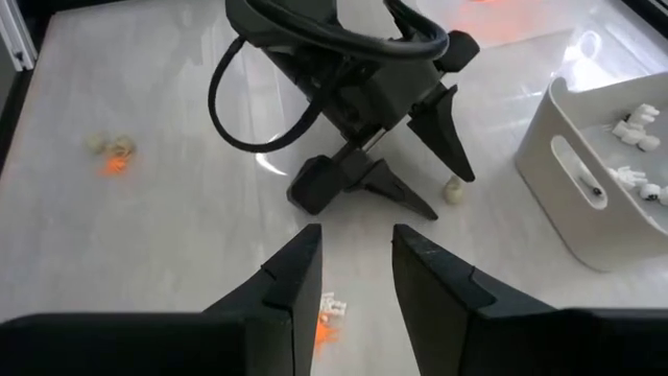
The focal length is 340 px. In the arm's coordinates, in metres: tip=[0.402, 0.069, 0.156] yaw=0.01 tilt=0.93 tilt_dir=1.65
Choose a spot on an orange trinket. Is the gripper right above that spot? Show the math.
Orange trinket: pixel (329, 312)
Where the gripper would land: (367, 330)
Error right in the picture: about -0.027 m
Error up in the picture: about 0.011 m
Picture right, in the arm's axes = (cos(yaw), sin(yaw)) = (cos(0.01), sin(0.01)) = (1.000, 0.010)
Picture up, in the arm's axes = (-sin(yaw), cos(yaw)) = (-0.010, 1.000)
Move = error right * picture right + error up * picture up = -0.027 * (1.000, 0.010) + 0.011 * (-0.010, 1.000) = (-0.027, 0.011) m
Goal = tip + move = (0.402, 0.069) + (-0.027, 0.011) = (0.375, 0.080) m
Length of the move = sqrt((-0.027)^2 + 0.011^2) = 0.029 m
Lined up (within 0.02 m)? 0.029 >= 0.02, so no
